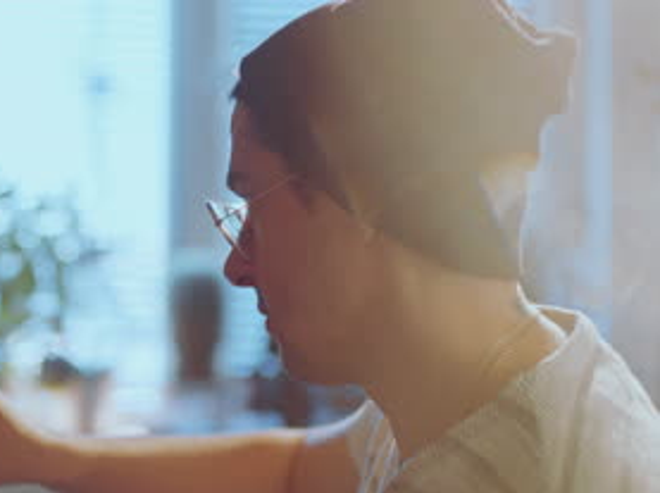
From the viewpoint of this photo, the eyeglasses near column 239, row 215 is 1.55 m away.
